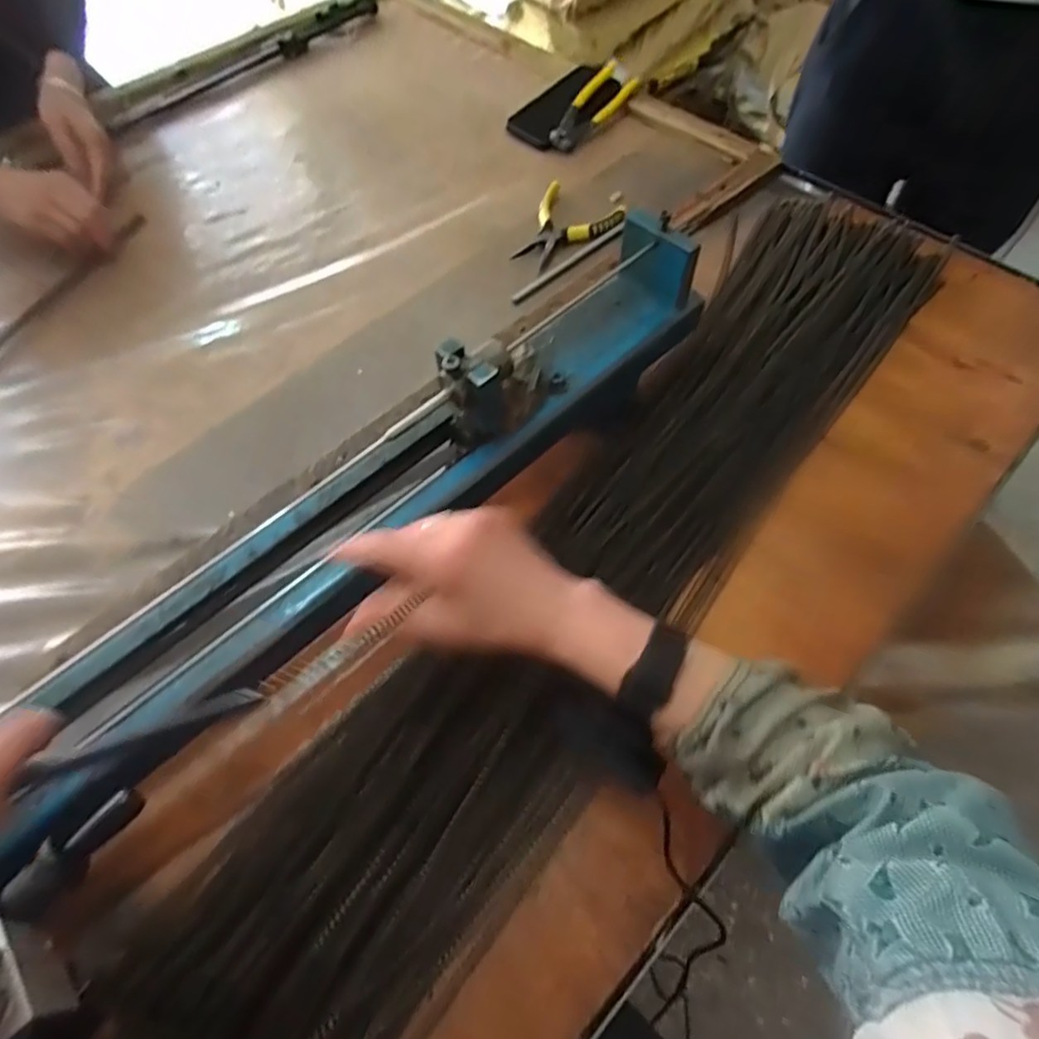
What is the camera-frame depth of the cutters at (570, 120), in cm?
83.4
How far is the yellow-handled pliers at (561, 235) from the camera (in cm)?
71.8
